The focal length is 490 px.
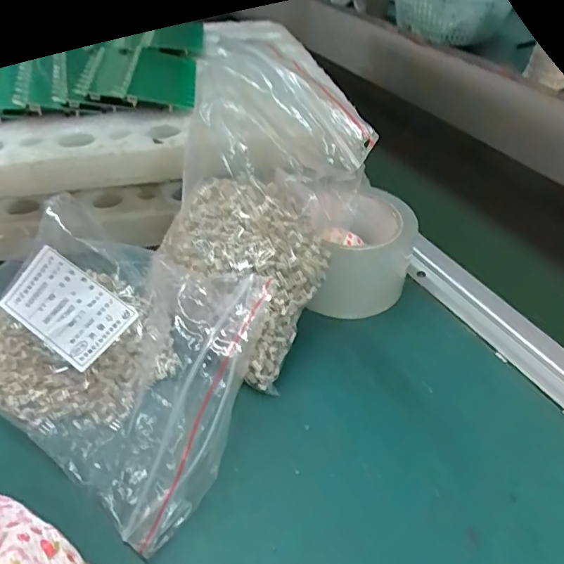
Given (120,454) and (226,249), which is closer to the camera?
(120,454)

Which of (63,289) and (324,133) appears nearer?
(324,133)

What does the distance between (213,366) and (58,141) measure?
25.2 cm

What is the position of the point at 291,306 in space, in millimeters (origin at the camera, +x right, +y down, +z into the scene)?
(6, 17, 332)

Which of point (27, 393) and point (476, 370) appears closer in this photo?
point (27, 393)

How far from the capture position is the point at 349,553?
0.845 feet

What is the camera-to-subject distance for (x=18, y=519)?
0.726 ft

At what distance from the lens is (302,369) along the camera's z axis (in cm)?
34.2

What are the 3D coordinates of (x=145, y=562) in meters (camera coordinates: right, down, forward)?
(-0.069, 0.142, 0.250)

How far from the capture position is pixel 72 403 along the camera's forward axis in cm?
31.6

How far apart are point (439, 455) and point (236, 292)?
0.517 feet

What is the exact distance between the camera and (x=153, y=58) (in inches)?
19.22

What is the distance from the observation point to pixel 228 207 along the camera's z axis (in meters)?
0.352

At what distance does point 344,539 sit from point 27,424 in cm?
20.4

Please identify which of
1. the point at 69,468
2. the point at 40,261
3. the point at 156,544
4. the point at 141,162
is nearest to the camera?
the point at 156,544

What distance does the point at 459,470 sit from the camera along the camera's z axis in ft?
0.962

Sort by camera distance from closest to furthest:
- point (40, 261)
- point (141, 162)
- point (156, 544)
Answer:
point (156, 544)
point (40, 261)
point (141, 162)

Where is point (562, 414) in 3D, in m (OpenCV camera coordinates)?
(0.187, 0.088, 0.329)

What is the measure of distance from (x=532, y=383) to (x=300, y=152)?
22.9 cm

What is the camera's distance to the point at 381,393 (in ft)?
1.081

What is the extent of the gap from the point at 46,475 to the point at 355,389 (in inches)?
7.68

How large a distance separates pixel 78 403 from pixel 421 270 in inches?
11.37

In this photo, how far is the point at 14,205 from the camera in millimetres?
417
